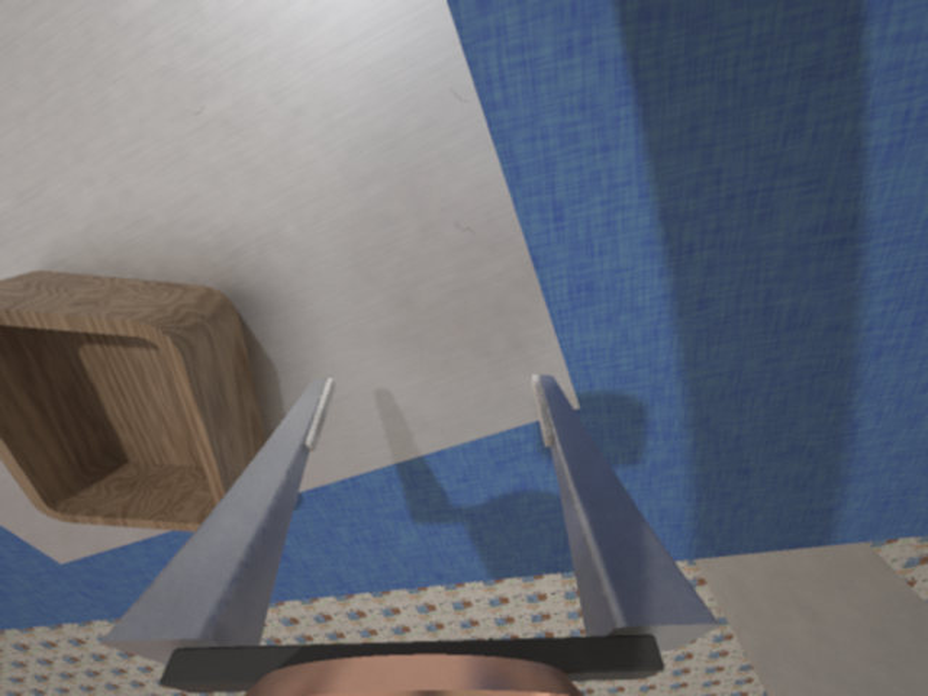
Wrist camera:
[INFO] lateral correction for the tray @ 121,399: left
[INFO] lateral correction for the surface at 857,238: right
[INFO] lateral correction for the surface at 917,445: right
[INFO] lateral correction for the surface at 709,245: right
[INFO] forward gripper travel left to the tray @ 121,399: 2.9 cm
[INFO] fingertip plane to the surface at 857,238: 4.0 cm
